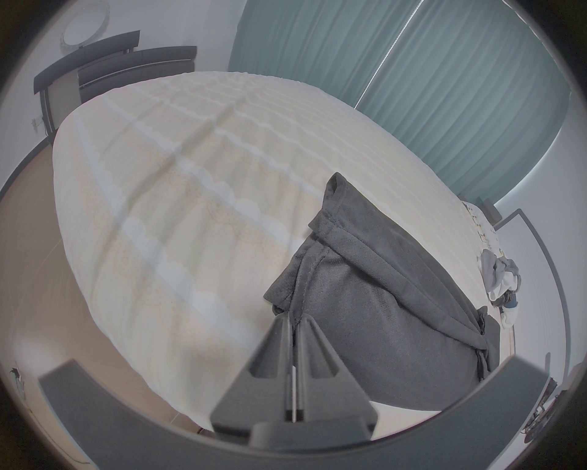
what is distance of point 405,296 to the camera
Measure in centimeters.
~13.1 centimeters
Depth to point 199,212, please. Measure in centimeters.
~11.3 centimeters
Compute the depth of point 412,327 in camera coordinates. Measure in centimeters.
~12.5 centimeters
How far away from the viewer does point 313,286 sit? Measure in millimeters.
~109 millimeters
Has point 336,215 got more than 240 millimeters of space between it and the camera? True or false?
false
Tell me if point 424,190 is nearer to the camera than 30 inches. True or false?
true
